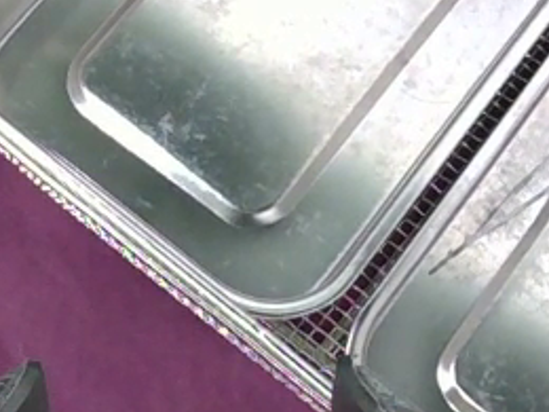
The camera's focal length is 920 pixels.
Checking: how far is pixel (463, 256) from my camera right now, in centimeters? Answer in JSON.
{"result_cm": 32.1}

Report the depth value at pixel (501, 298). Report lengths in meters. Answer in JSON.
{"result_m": 0.319}

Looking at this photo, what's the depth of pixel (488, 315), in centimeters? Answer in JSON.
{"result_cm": 31.7}

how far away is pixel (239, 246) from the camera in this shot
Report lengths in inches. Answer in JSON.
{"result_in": 12.4}

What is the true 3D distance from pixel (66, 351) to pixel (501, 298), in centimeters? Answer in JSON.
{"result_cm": 15.0}

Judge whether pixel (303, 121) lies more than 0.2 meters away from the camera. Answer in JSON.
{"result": true}

